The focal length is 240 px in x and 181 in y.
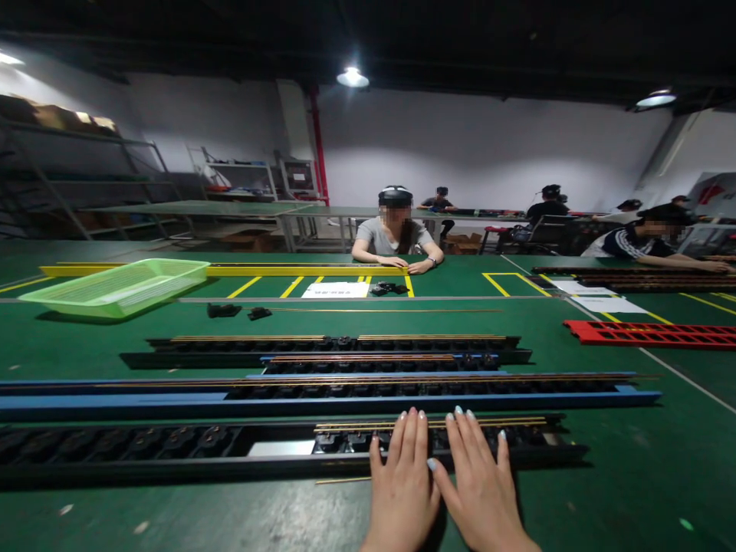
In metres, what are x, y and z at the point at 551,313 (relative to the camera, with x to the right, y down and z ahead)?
(0.625, 0.174, 0.718)

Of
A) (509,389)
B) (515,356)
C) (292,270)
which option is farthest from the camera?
(292,270)

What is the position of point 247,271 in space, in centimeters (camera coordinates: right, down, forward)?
(-49.9, -2.9, 114.1)

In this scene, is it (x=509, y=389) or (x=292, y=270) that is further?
(x=292, y=270)

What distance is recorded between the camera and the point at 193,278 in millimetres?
1086

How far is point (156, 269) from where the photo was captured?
116.5 cm

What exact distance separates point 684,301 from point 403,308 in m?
1.161

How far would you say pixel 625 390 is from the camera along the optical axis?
39.2 centimetres

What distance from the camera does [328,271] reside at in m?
1.114

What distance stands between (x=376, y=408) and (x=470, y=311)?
507 millimetres

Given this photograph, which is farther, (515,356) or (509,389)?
(515,356)

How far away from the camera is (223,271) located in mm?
1135

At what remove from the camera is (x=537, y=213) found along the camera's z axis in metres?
3.108

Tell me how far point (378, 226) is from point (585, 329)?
1.204 meters

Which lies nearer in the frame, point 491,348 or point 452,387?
point 452,387

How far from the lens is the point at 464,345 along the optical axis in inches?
21.06

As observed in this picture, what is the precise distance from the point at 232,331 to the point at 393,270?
0.620 meters

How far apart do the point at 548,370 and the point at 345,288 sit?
0.752 m

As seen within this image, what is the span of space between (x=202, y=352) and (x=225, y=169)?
981.3cm

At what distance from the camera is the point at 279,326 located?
2.463ft

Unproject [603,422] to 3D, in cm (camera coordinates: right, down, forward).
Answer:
(42.9, 36.0, 36.5)

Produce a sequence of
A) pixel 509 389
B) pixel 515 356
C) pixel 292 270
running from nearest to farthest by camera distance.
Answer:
pixel 509 389, pixel 515 356, pixel 292 270

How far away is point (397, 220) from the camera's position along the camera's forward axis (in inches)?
52.69
